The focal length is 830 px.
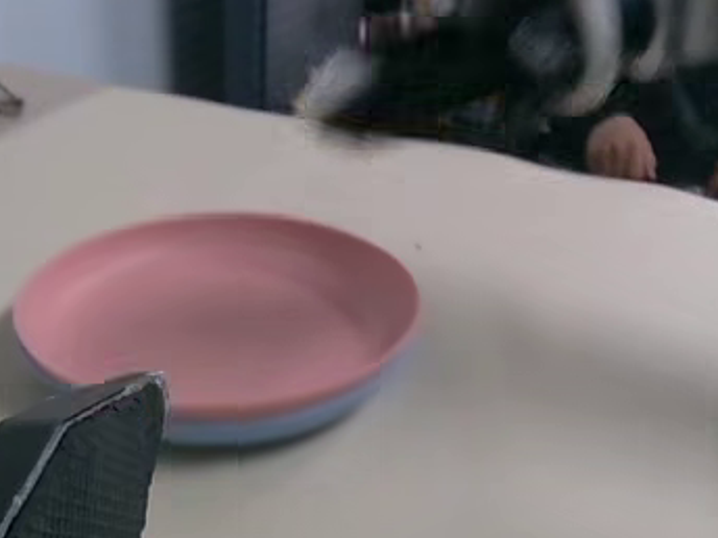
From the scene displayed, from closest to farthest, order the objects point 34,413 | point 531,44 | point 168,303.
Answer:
point 34,413 → point 531,44 → point 168,303

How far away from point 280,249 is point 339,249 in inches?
1.42

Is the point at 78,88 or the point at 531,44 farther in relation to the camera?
the point at 78,88

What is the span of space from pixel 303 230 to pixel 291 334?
0.083 m

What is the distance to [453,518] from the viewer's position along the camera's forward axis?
0.316m

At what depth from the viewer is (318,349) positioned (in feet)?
1.315

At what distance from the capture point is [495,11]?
0.323 metres

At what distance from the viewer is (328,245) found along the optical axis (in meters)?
0.466

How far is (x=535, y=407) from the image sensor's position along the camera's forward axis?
1.256 ft

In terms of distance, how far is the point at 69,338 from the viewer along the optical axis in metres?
0.388

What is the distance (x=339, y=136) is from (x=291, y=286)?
0.419 feet

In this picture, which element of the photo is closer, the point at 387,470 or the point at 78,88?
the point at 387,470

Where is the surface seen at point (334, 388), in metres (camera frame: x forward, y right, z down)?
(0.332, -0.009, 0.049)

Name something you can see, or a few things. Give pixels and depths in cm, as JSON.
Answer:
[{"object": "light blue plate", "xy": [278, 424], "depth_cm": 32.7}]

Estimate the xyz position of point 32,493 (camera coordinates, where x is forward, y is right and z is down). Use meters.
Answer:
(0.068, -0.027, 0.019)

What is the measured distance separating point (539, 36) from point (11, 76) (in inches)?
24.79

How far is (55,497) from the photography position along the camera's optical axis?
71mm

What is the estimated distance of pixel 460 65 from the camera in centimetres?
32.4
